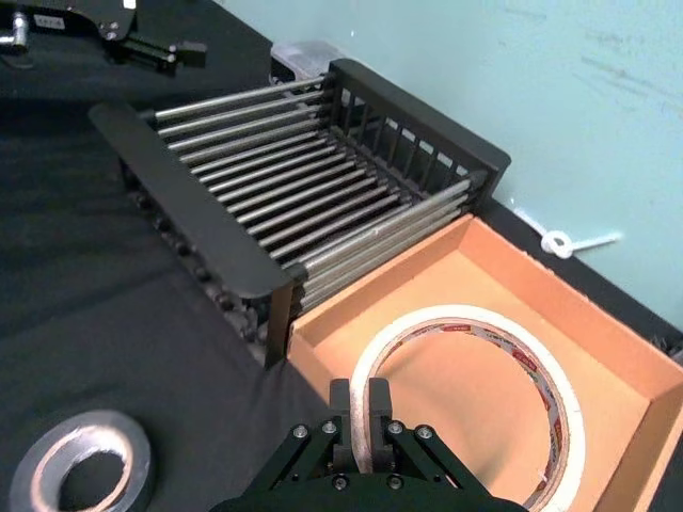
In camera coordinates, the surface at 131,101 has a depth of 0.484 metres.
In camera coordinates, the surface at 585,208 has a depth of 0.391 metres.
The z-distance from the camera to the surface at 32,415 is 0.238 metres.
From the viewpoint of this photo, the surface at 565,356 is 0.329 metres away.
